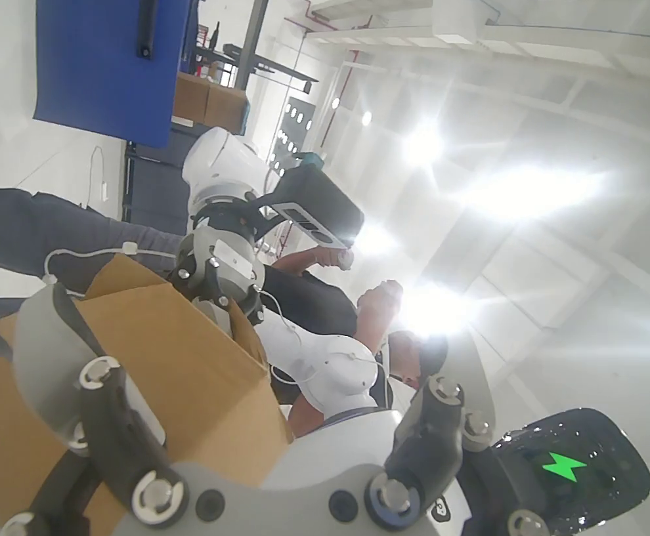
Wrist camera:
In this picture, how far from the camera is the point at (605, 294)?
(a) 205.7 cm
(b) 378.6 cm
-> b
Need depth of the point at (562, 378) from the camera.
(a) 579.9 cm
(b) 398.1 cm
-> b
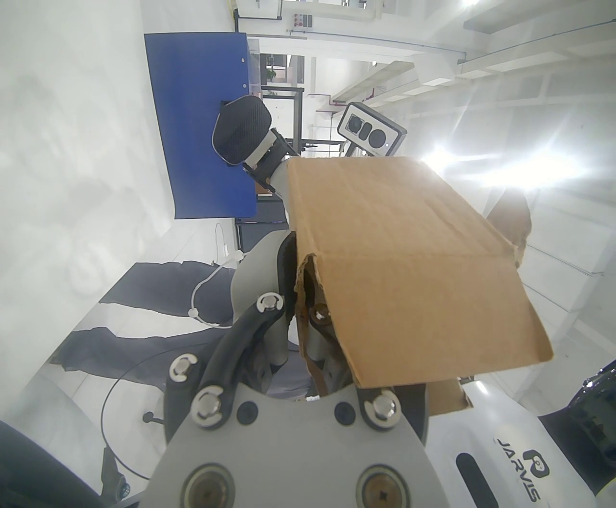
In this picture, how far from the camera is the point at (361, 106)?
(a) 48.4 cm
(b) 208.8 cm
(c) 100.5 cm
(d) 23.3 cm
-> d
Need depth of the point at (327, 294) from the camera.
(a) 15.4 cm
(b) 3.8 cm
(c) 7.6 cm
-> c
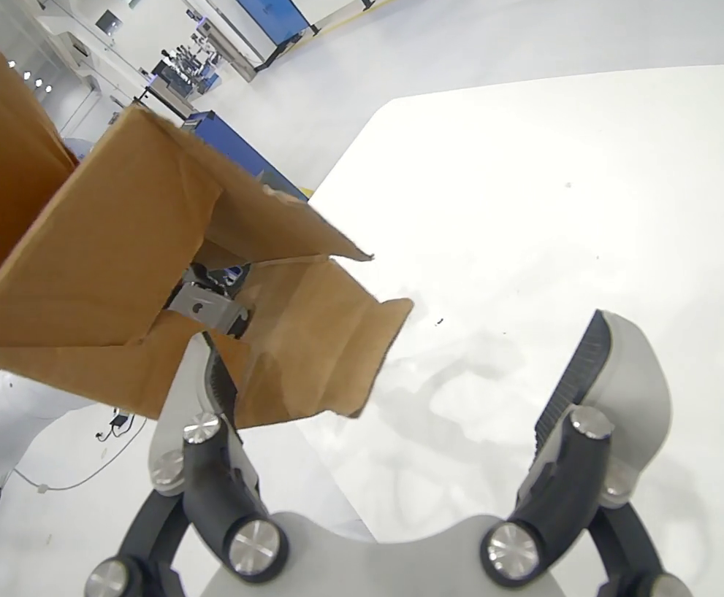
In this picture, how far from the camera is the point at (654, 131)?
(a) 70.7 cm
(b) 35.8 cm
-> b
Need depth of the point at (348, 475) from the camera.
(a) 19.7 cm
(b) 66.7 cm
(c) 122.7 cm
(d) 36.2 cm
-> d
